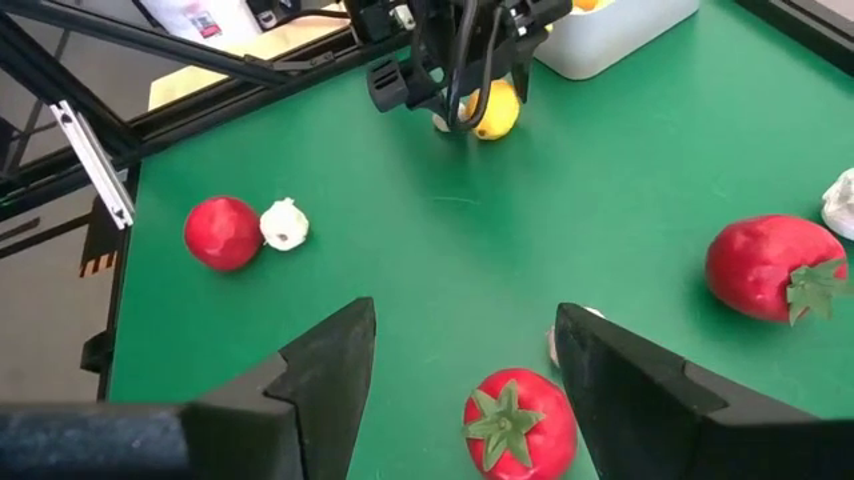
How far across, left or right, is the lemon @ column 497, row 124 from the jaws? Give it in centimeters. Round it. right 5 centimeters
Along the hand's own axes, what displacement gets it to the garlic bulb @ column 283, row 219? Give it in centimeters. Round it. left 15 centimeters, down 6 centimeters, forward 29 centimeters
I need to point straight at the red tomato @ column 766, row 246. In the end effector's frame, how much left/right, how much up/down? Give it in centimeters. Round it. right 19 centimeters, down 4 centimeters
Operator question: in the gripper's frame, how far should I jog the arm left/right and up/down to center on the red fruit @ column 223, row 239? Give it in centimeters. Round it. left 20 centimeters, down 8 centimeters
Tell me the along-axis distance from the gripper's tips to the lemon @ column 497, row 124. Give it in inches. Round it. 13 inches
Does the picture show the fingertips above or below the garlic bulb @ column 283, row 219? below
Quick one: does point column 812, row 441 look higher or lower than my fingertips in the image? lower
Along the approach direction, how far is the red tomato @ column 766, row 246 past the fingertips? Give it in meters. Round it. 0.14 meters
